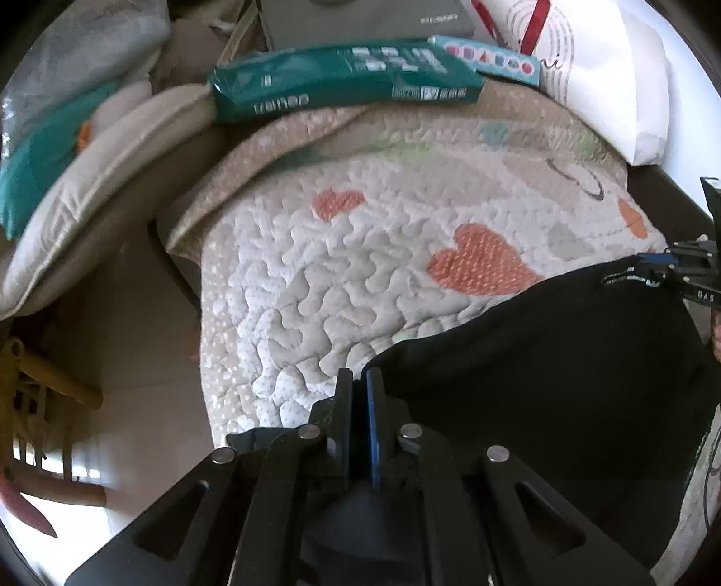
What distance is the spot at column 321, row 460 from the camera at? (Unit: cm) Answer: 6.8 centimetres
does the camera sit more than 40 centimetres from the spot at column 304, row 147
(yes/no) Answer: No
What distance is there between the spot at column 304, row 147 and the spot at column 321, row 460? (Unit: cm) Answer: 29.3 centimetres
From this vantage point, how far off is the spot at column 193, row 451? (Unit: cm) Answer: 39.6 centimetres
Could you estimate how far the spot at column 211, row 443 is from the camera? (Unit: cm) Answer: 41.0 centimetres
